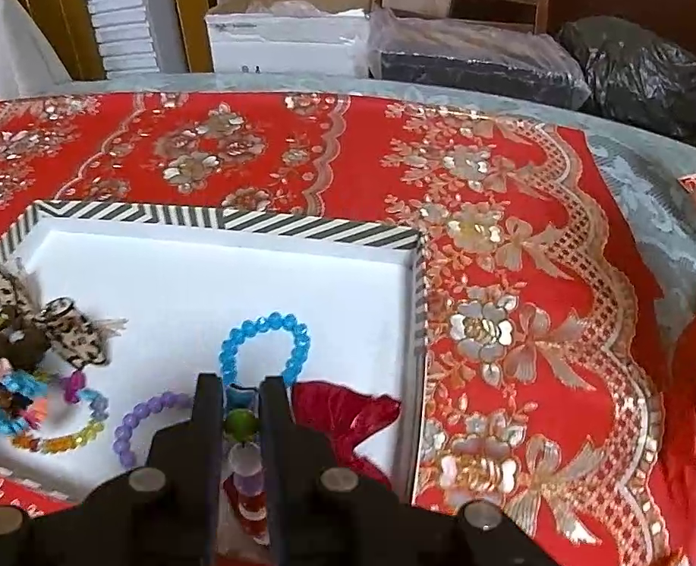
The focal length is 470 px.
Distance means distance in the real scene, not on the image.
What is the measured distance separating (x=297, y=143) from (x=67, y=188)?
250 mm

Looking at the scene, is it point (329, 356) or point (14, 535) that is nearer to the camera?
point (14, 535)

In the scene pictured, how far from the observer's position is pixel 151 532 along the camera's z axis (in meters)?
0.067

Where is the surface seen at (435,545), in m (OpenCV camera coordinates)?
(0.018, 0.045, 0.071)

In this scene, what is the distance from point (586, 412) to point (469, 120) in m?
0.359

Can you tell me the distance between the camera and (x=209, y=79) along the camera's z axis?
1.942 ft

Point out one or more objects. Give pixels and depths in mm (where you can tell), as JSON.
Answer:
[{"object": "leopard bow", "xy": [70, 330], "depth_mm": 266}, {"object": "purple bracelet", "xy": [143, 421]}, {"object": "pastel bead bracelet", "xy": [241, 455]}, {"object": "blue bead bracelet", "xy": [265, 339]}, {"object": "multicolour bracelet", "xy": [60, 425]}, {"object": "red bow", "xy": [344, 417], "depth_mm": 246}]

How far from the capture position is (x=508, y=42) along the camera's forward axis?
655mm

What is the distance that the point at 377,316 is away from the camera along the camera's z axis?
1.036 ft

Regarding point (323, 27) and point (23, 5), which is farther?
point (23, 5)

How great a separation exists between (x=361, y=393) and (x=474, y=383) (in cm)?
7.6

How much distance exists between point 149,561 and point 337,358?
0.753 feet

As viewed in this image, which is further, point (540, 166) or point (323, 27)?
point (323, 27)

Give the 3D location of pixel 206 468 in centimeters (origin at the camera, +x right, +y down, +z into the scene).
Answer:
(-2.6, 3.7, 8.4)

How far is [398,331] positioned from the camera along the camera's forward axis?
0.308m

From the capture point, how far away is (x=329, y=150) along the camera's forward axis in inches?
18.18

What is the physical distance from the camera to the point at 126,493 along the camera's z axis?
69 millimetres

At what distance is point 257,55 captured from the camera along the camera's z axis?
65.1 cm
